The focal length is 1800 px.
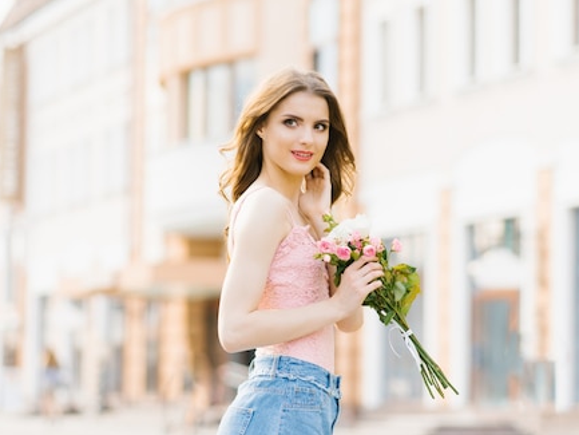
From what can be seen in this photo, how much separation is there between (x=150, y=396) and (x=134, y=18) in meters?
8.40

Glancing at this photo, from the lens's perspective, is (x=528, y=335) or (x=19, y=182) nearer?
(x=528, y=335)

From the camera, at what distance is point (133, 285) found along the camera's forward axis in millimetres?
31947

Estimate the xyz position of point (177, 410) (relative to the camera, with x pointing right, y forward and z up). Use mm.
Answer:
(-2233, 35869, -3828)

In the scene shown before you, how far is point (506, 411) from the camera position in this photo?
2528 cm

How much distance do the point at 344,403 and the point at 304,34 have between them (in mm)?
6650

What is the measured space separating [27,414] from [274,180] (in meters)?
38.1

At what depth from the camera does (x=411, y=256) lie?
94.4 feet

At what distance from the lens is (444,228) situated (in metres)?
27.5

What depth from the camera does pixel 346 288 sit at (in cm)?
397

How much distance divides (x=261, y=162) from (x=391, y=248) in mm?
390

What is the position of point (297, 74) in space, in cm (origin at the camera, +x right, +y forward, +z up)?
(2, 405, 32)

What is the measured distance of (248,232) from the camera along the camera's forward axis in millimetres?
3927

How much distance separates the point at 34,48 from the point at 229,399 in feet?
64.5

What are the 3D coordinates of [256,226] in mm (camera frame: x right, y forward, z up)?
(-73, 3932, -20)

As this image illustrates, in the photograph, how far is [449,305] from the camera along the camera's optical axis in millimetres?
27016

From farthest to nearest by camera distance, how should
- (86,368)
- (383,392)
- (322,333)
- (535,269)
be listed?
1. (86,368)
2. (383,392)
3. (535,269)
4. (322,333)

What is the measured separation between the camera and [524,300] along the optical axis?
25.0m

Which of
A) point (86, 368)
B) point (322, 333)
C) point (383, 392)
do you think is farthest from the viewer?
point (86, 368)

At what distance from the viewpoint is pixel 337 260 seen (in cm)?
399

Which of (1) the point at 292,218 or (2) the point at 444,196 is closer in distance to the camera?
(1) the point at 292,218

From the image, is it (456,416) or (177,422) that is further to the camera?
(177,422)

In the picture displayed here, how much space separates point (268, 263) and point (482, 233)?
22.8 metres
